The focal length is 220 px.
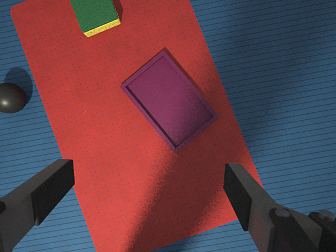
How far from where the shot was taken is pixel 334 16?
0.418 metres

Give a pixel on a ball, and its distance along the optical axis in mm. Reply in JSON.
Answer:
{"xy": [12, 98], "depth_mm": 387}

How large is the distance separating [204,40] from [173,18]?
7.6cm

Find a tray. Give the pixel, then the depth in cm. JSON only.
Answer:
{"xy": [170, 102], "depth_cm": 42.2}

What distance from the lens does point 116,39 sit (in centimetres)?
43.1

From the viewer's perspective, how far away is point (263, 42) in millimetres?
421

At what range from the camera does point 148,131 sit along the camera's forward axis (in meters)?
0.425

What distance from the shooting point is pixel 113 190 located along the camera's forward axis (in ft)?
1.392

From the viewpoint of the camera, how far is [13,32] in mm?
439

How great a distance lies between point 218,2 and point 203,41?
0.082m

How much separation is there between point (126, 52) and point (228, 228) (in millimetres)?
399

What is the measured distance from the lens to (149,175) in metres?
0.423

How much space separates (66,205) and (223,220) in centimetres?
31.2

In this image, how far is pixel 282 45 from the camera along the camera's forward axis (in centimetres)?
42.0

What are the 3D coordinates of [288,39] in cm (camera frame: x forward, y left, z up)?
(42.0, -23.5, 16.9)

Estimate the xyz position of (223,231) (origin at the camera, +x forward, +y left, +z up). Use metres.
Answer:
(0.415, -0.108, -0.204)

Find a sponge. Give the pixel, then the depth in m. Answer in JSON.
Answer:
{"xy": [95, 15], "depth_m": 0.408}
